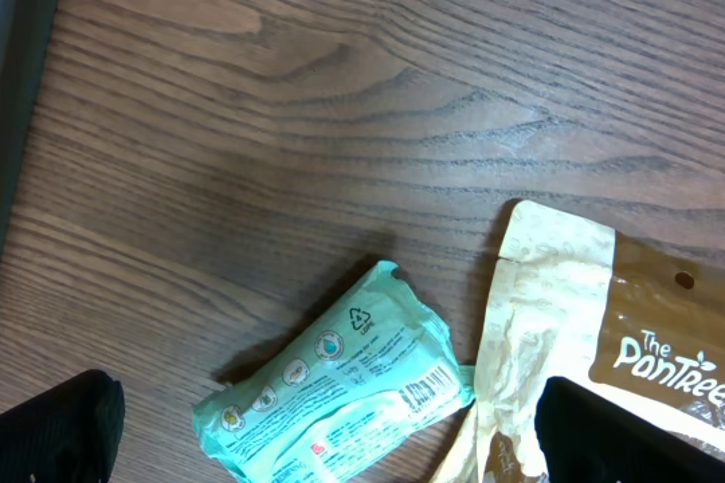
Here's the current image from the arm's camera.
<question>how far is the teal packet away from the gripper tips</question>
<answer>10.2 cm</answer>
<question>how far is the tan paper pouch away from the gripper tips</question>
<answer>14.0 cm</answer>
